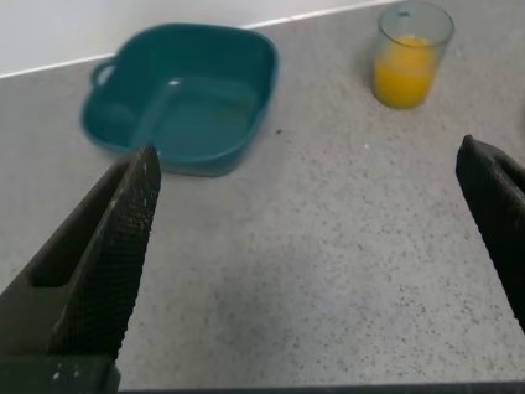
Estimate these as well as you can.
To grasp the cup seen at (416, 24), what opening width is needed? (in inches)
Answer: 2.8 in.
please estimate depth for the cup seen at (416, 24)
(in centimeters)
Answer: 48.9 cm.
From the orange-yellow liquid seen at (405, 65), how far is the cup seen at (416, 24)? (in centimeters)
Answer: 6.8 cm.
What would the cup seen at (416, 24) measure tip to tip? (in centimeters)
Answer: 12.8 cm.
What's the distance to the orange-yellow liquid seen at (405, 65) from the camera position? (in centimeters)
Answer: 46.1 cm.
